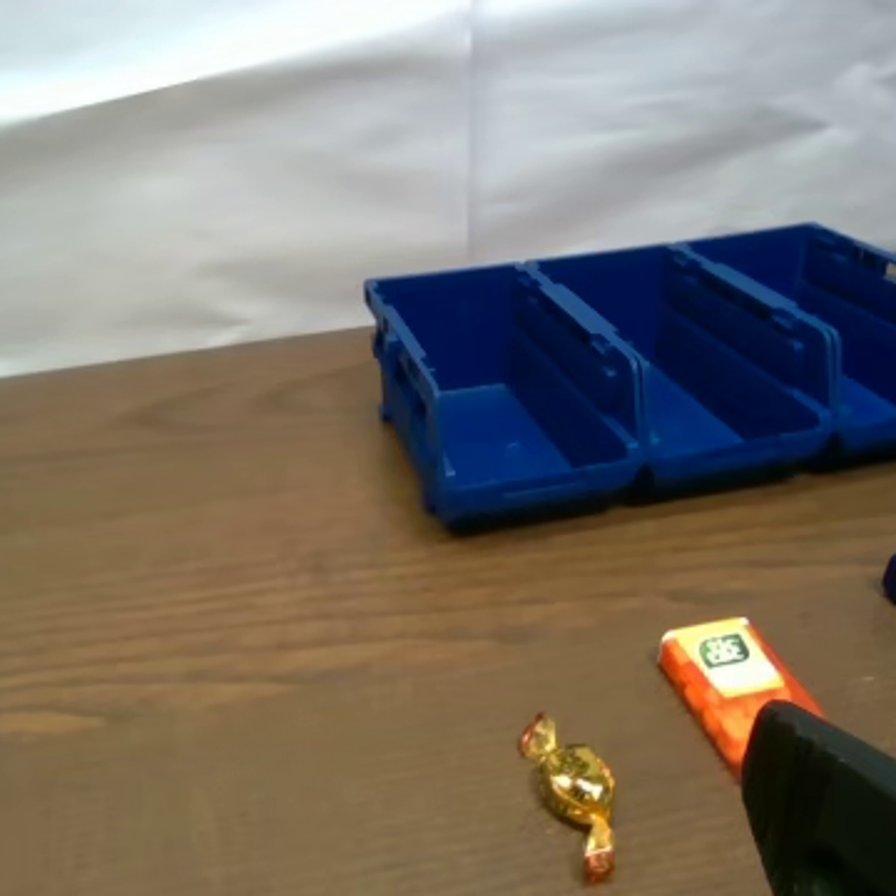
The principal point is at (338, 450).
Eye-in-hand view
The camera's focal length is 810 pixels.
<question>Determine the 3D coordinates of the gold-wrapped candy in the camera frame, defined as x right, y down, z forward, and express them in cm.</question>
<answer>7.9, 10.9, 27.1</answer>
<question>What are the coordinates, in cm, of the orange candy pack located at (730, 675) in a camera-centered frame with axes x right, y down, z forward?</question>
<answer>14.4, 8.3, 29.4</answer>
